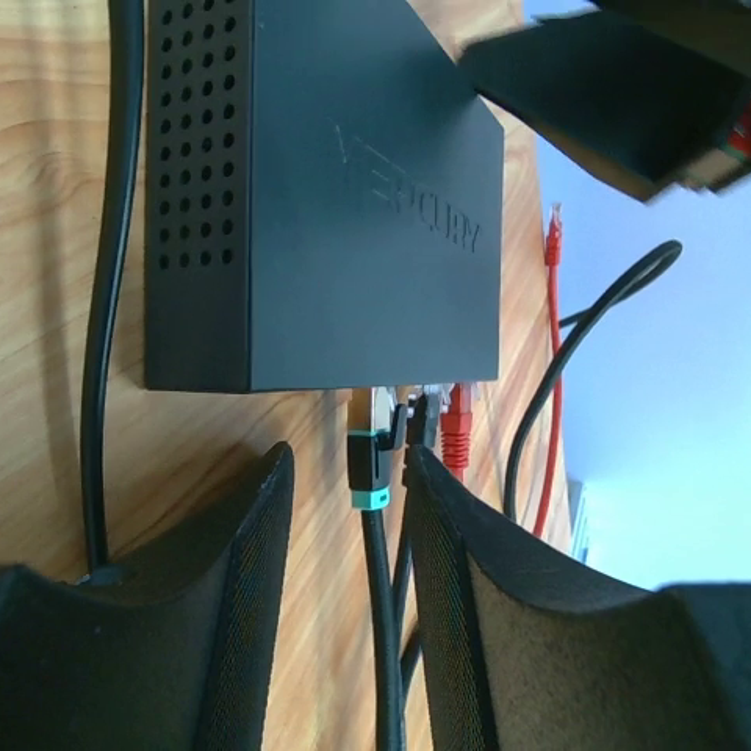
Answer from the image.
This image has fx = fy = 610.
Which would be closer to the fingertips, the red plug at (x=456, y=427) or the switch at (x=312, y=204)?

It's the switch.

